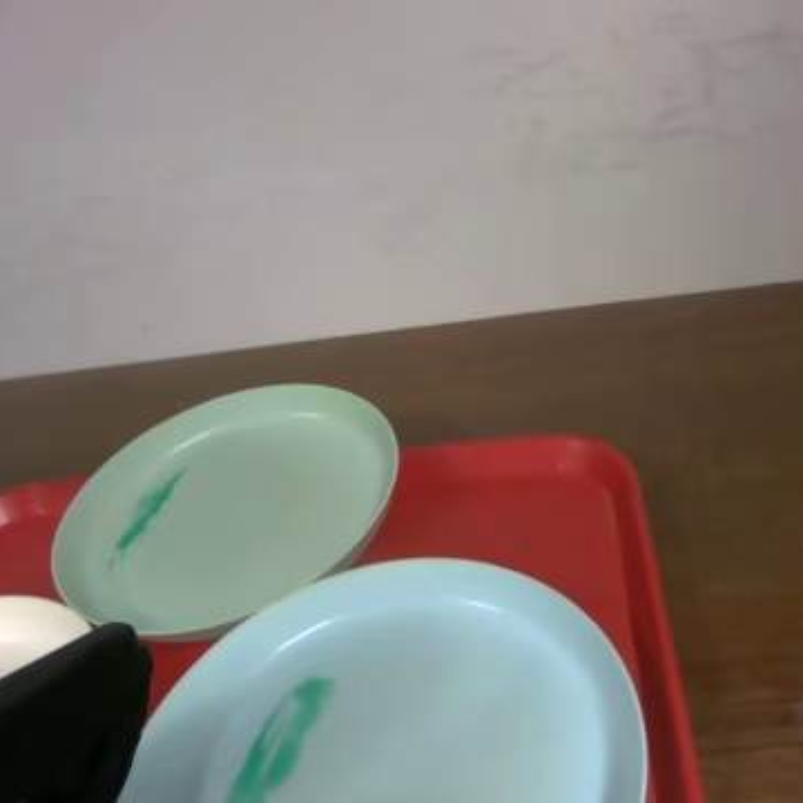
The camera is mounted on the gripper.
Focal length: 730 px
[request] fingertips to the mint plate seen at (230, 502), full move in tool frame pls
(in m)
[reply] 0.15 meters to the left; 0.16 meters down; 0.28 meters forward
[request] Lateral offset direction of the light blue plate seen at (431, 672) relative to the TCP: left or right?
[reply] left
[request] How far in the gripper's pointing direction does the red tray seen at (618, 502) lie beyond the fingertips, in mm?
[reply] approx. 247 millimeters
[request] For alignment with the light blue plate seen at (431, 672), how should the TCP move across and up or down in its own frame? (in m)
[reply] 0.02 meters to the left; 0.16 meters down
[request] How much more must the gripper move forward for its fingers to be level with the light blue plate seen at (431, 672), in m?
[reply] approx. 0.15 meters
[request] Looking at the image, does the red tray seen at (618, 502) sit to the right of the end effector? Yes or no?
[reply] yes
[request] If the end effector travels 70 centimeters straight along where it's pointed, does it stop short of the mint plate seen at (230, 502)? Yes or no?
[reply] no
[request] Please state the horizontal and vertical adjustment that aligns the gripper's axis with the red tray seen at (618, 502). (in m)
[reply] 0.07 meters to the right; 0.13 meters down
